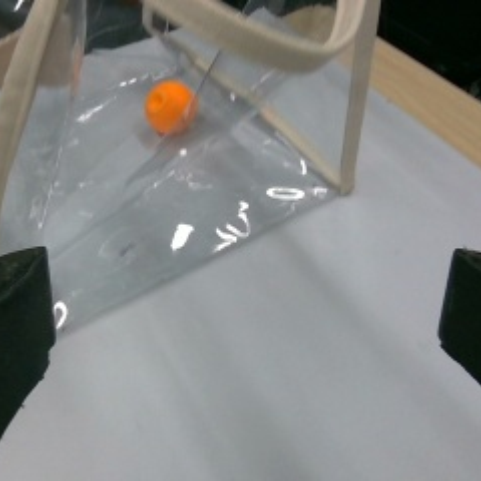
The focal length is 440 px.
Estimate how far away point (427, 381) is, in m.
0.231
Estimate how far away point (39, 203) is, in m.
0.299
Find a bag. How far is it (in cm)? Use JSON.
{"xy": [135, 127], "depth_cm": 36.0}
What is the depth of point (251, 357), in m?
0.240
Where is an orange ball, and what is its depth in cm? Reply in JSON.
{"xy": [171, 105], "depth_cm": 34.4}
